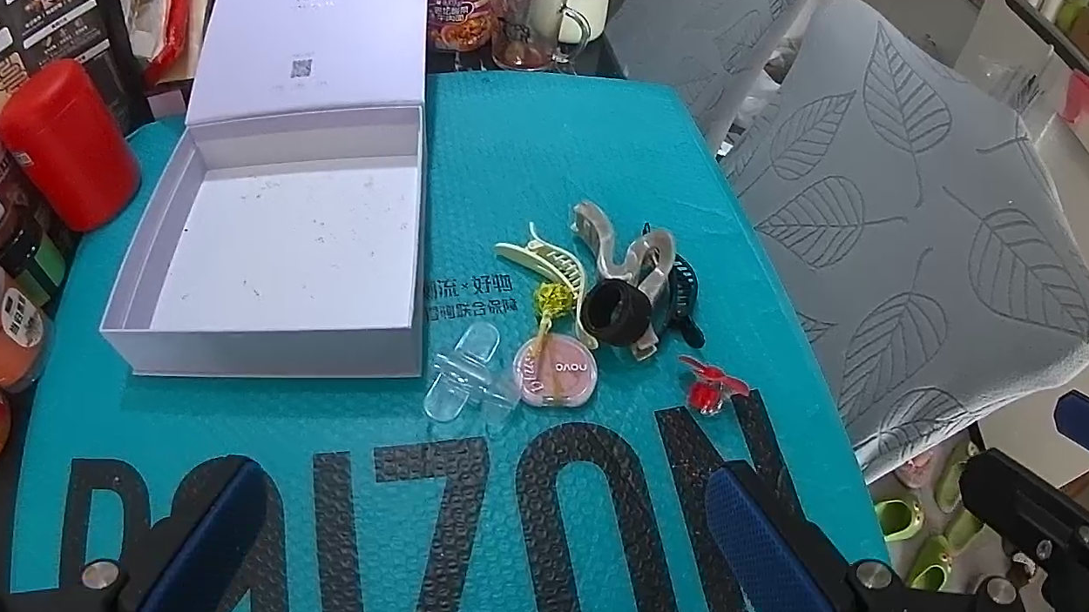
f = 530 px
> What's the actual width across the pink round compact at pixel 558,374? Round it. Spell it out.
Five centimetres.
